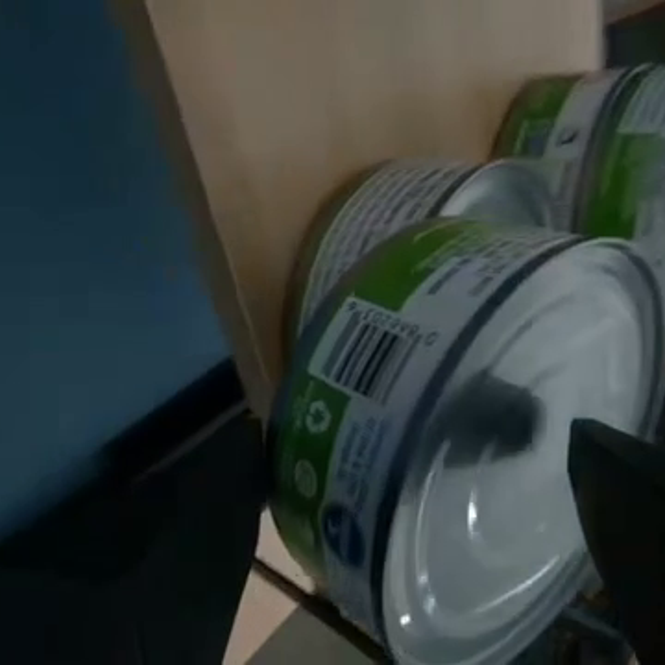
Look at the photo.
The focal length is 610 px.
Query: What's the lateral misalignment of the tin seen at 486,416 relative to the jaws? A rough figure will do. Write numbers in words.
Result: right: one centimetre
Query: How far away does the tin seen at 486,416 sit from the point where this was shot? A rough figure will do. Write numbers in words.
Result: ten centimetres
